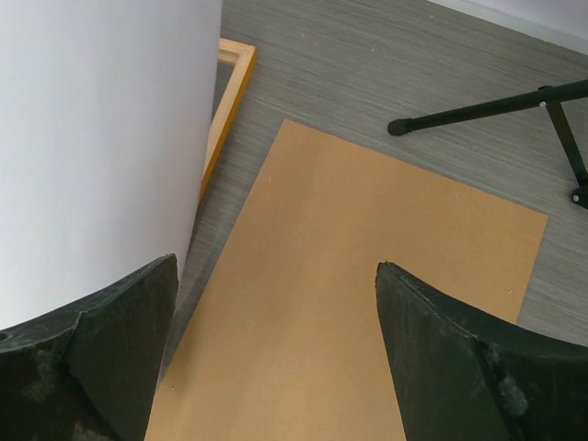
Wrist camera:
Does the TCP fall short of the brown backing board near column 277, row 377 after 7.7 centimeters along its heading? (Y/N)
N.
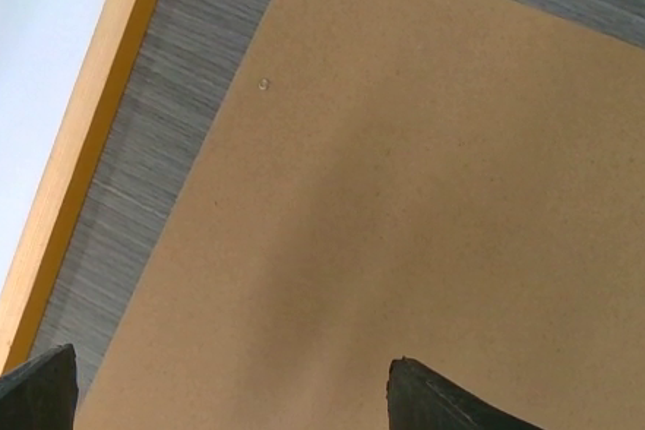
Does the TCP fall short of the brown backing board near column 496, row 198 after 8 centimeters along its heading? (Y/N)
Y.
